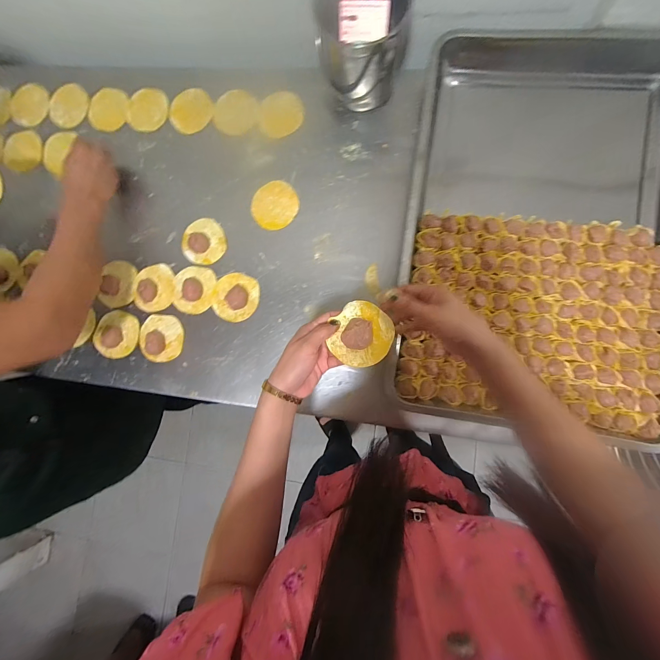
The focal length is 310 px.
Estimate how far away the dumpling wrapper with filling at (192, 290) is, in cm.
54.5
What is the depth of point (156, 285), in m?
0.547
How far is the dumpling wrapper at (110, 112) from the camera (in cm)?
60.6
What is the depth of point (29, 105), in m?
0.616
